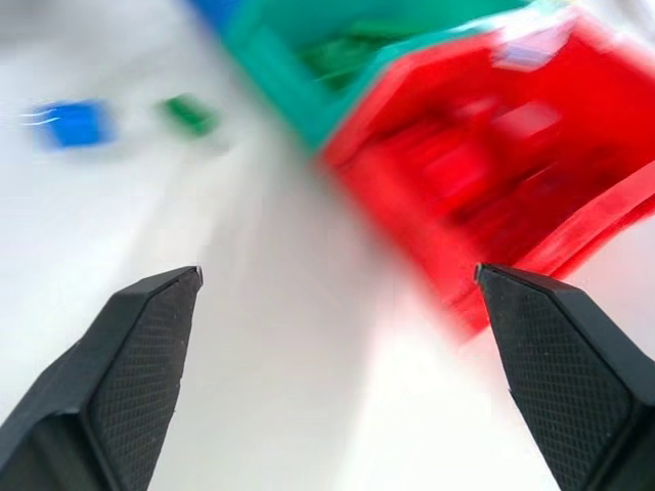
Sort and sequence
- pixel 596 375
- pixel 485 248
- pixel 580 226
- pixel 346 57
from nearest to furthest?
pixel 596 375 → pixel 580 226 → pixel 485 248 → pixel 346 57

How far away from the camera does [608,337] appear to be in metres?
0.065

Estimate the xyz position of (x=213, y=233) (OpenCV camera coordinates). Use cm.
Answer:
(-6.1, -0.6, 22.7)

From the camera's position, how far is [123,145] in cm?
25.3

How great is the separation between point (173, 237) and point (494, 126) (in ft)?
0.604

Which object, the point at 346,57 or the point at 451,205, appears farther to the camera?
the point at 346,57

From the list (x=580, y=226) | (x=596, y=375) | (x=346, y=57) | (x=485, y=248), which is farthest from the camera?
(x=346, y=57)

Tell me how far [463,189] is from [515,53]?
0.107m

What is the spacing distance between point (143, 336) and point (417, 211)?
0.512 feet

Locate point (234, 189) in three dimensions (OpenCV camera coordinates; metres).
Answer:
(-0.053, -0.033, 0.246)

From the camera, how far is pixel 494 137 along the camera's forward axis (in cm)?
21.6

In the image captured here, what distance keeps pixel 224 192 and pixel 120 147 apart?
74mm

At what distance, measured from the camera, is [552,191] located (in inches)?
8.70

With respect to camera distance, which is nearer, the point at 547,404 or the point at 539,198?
the point at 547,404

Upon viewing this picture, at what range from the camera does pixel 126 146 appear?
25.4cm

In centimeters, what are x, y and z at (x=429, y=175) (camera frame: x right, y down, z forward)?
(5.3, -3.4, 20.0)

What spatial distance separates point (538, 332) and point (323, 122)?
17.7cm

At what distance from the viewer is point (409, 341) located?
0.668 feet

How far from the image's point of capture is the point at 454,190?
0.650 ft

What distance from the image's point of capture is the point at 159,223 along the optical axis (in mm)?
227

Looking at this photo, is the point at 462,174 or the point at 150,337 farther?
the point at 462,174

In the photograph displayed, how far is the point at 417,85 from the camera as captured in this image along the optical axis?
0.211m

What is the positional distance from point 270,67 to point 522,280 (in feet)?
0.711
